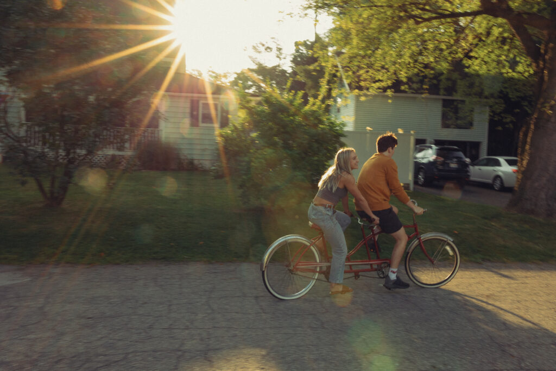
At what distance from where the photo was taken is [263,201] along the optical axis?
35.8 ft

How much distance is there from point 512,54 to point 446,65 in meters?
1.91

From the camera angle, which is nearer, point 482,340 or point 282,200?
point 482,340

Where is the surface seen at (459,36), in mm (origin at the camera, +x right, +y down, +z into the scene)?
(5288, -4345, 14086)

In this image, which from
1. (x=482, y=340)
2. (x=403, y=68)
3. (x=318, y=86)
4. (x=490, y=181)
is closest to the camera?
(x=482, y=340)

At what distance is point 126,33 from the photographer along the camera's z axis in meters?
8.71

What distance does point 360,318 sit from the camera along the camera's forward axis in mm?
4945

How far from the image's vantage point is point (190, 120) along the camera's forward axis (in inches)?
853

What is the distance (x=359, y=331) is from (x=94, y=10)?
697 cm

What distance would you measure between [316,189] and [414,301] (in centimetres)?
479

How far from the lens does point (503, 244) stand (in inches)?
357

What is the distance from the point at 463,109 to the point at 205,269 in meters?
21.9

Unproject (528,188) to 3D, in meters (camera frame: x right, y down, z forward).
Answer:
(6.03, 0.08, 11.62)

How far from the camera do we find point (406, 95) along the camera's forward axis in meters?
29.8

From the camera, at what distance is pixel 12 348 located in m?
3.91

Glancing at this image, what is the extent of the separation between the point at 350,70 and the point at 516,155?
22.1m

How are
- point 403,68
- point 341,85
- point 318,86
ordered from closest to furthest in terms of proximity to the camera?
point 403,68 < point 341,85 < point 318,86

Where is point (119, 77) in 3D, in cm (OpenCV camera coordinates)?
(-283, -192, 861)

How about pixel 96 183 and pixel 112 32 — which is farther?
pixel 96 183

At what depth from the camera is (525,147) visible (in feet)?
40.1

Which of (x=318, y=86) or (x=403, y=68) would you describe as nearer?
(x=403, y=68)

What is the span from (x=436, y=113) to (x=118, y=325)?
2919 cm

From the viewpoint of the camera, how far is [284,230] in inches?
352
